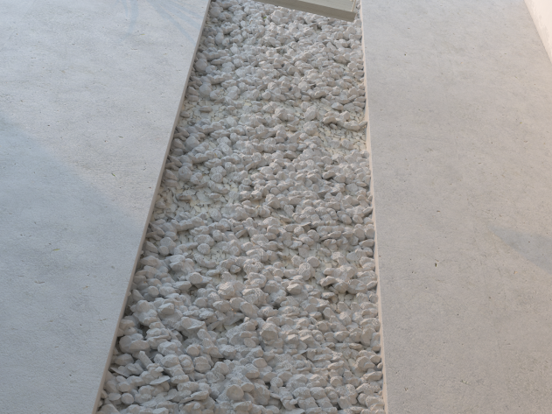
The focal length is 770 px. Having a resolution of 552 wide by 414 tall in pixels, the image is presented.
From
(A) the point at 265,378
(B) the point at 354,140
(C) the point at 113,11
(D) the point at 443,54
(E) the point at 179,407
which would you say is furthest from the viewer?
(D) the point at 443,54

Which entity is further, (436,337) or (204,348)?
(436,337)

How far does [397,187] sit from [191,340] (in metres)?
1.24

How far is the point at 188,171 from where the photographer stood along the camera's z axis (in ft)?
9.85

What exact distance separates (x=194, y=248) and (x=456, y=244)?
1.00m

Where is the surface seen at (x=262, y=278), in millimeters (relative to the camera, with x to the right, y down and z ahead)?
(-47, 240, 2584)

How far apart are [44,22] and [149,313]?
1780 mm

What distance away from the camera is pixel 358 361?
2.40 metres

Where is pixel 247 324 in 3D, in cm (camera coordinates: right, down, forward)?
(-9, 37, 240)

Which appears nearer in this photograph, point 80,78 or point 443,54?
point 80,78

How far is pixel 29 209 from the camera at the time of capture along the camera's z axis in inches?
99.3

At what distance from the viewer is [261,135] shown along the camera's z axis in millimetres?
3369

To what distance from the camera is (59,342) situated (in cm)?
210

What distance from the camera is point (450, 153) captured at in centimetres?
351

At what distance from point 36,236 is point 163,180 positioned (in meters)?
0.67

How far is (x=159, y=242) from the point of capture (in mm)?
2668

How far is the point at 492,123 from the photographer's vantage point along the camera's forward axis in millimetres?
3812

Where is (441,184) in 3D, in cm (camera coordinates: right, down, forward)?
(68, -9, 330)

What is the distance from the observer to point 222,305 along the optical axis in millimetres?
2431

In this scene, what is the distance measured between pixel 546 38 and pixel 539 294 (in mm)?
2313

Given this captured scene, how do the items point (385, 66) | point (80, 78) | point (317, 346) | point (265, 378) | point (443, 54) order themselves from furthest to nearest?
point (443, 54) > point (385, 66) > point (80, 78) > point (317, 346) > point (265, 378)

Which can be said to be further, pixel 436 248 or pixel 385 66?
pixel 385 66

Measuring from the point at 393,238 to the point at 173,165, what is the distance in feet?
2.93
